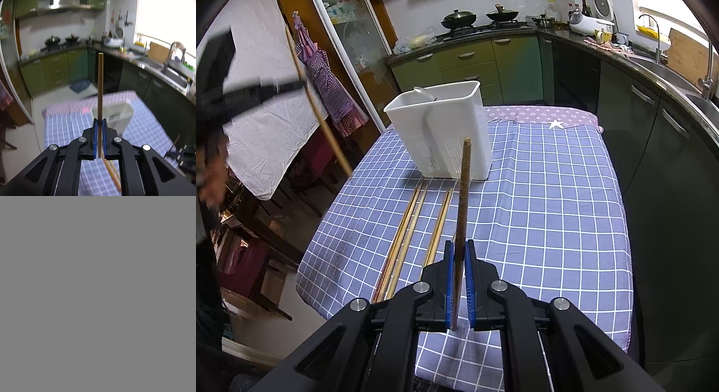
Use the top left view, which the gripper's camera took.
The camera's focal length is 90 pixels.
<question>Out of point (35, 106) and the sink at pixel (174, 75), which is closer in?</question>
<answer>Pretty sure it's the sink at pixel (174, 75).</answer>
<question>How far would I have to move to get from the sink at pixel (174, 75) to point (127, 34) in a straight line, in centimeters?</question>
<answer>About 108.8cm apart.</answer>
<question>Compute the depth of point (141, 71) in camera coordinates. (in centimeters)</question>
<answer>It's about 86.1cm away.</answer>
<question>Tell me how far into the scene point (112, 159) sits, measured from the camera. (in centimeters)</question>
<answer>6.8cm, roughly.</answer>
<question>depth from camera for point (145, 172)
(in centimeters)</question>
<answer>I'd estimate 4.6cm.</answer>
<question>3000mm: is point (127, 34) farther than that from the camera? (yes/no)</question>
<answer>No.</answer>
